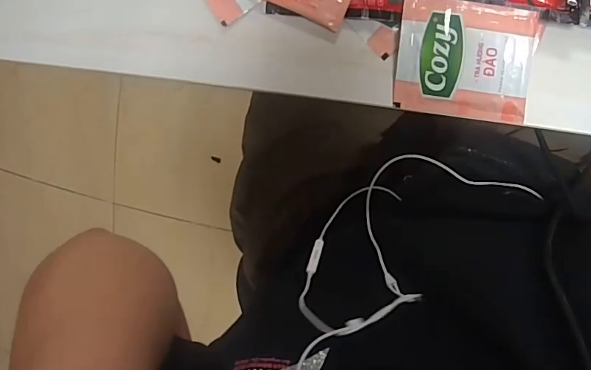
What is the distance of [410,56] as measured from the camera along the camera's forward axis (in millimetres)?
240

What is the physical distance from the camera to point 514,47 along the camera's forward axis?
0.219m

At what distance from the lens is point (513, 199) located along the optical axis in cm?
32.2

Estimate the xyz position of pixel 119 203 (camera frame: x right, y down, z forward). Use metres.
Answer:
(-0.485, 0.061, 1.191)

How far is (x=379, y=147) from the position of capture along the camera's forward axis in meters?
0.499

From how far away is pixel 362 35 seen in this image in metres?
0.256

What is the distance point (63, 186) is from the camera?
1243 mm

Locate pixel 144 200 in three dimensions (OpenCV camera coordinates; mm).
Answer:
(-402, 48, 1167)

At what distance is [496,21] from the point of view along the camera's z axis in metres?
0.218

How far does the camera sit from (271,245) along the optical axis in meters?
0.504

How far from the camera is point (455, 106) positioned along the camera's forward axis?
24.3 cm

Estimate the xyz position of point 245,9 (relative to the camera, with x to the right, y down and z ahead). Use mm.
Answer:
(-34, -109, 273)
